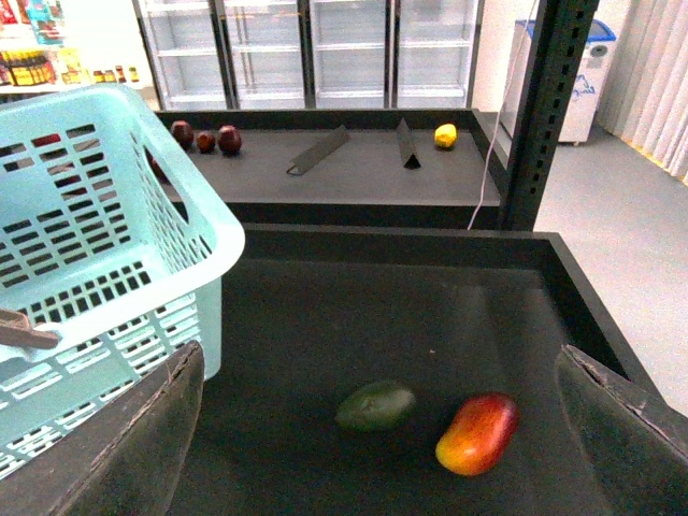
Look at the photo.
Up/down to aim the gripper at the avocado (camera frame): down
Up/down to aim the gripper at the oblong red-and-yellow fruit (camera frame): down
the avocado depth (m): 0.50
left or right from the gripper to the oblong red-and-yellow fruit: right
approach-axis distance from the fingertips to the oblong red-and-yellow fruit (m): 0.24
